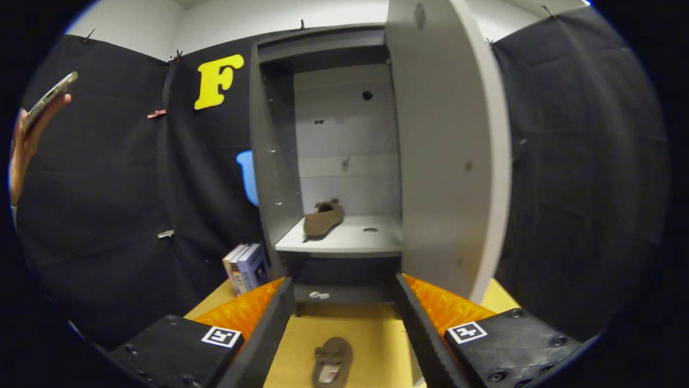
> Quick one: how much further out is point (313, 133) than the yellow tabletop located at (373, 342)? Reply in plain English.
The depth of point (313, 133) exceeds that of the yellow tabletop located at (373, 342) by 243 millimeters.
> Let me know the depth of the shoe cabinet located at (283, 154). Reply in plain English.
The z-distance from the camera to the shoe cabinet located at (283, 154) is 639 millimeters.
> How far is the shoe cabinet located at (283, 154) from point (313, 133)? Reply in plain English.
From the shoe cabinet located at (283, 154) to point (313, 133) it is 168 millimeters.
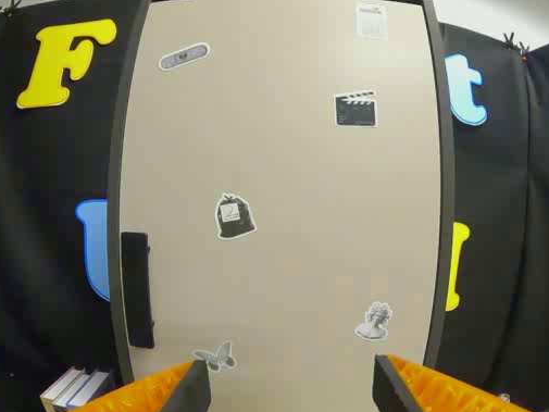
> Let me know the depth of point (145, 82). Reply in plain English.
The z-distance from the camera to point (145, 82) is 379 millimeters.
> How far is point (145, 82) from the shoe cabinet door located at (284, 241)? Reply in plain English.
From point (145, 82) to the shoe cabinet door located at (284, 241) it is 267 millimeters.
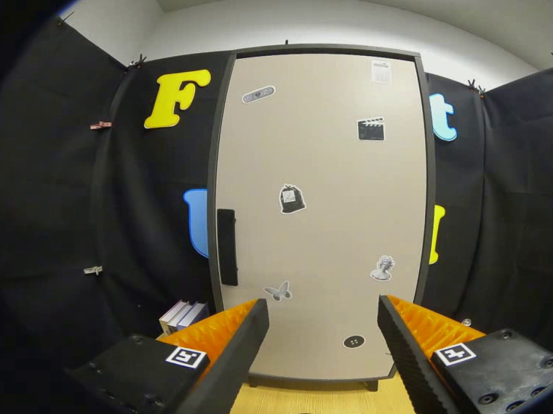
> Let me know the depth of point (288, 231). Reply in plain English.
The z-distance from the camera to point (288, 231) is 410 millimeters.
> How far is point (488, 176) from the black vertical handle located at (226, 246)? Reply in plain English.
From point (488, 176) to the black vertical handle located at (226, 246) it is 1207 millimeters.
